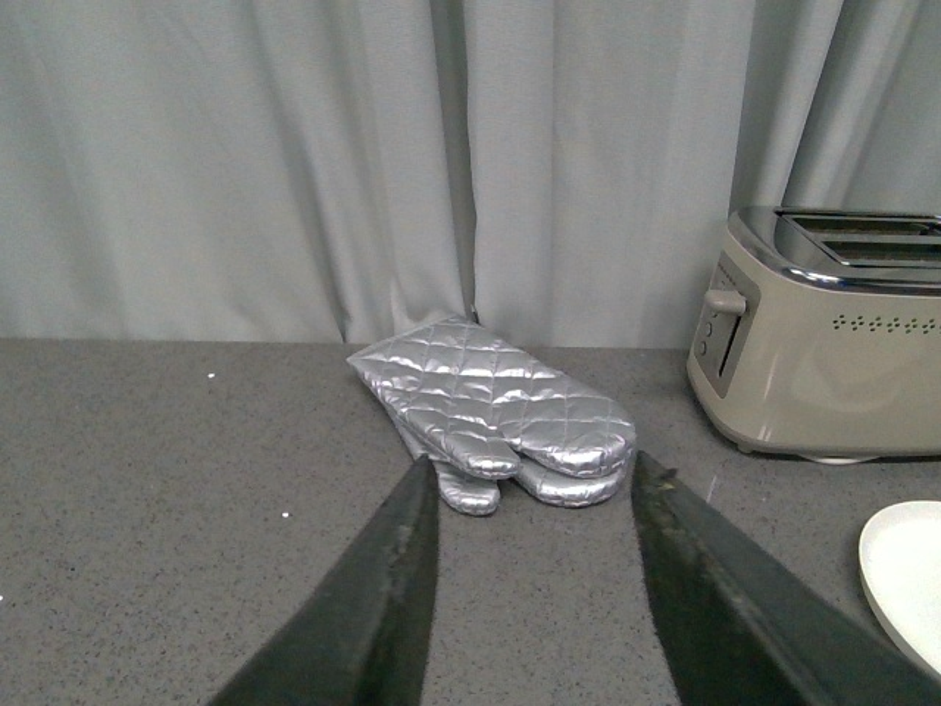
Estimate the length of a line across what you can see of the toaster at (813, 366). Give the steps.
Real span ≈ 23.3 cm
Endpoints: (813, 211), (813, 458)
Span in the image = 458 - 211 = 247 px
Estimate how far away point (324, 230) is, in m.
0.62
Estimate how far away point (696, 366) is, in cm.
58.4
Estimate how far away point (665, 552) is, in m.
0.08
